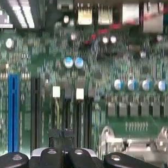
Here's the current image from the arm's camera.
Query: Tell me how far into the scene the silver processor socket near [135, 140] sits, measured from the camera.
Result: Approx. 21.4 cm
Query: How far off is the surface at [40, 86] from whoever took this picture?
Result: Approx. 19.6 cm
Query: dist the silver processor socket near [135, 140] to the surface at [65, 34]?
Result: Approx. 11.9 cm
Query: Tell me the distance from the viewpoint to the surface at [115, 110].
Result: Approx. 21.1 cm
